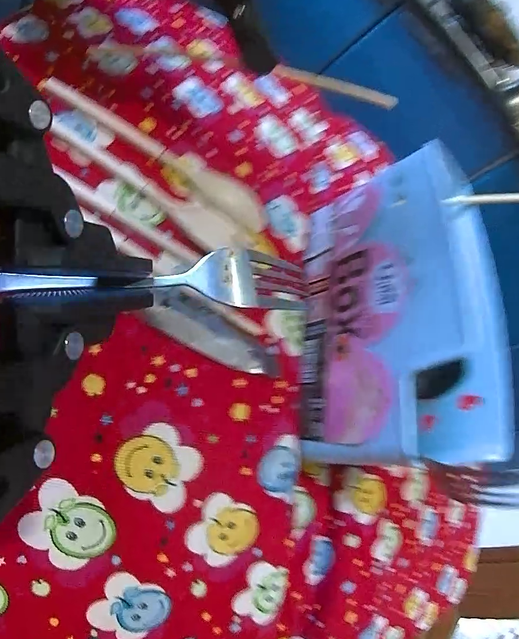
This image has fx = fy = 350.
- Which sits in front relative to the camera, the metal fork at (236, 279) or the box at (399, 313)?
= metal fork
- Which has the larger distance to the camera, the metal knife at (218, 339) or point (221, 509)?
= metal knife at (218, 339)
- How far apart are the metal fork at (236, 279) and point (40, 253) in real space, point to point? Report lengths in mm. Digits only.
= 80
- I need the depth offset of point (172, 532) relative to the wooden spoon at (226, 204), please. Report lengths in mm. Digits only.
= -71
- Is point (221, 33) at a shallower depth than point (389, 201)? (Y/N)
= N
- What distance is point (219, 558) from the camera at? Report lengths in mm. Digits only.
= 143
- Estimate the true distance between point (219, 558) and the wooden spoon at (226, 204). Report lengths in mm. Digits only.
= 198
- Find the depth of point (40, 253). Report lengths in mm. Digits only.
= 67
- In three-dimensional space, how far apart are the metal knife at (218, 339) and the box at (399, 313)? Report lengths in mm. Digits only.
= 93
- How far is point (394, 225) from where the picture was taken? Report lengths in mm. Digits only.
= 189
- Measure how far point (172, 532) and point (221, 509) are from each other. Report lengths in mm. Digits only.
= 27
